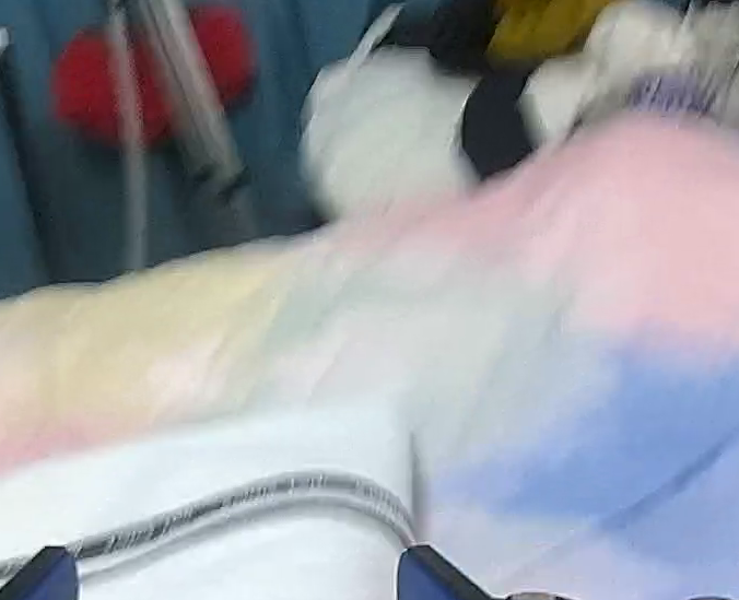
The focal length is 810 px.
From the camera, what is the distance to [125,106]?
4.971 feet

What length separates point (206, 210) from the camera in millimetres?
1662

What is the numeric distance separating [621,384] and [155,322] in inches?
14.06

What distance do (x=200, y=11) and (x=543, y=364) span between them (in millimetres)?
1348

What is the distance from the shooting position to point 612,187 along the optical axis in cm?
53.7

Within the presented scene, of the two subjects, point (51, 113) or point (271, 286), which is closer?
point (271, 286)

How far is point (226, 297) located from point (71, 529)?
11.77 inches

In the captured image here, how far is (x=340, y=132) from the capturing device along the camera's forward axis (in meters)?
1.233

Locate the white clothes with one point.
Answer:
(225, 502)

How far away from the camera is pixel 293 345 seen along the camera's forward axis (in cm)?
51.4

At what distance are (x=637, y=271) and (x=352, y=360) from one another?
0.177 metres

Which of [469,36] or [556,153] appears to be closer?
[556,153]

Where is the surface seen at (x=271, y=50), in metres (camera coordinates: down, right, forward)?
(-0.510, -0.187, 1.601)

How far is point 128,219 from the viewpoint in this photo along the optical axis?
5.622ft

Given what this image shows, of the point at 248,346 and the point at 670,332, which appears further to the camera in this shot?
the point at 248,346

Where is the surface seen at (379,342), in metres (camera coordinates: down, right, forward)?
(0.025, 0.006, 0.481)

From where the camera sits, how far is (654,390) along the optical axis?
15.07 inches

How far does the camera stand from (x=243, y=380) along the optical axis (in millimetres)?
499
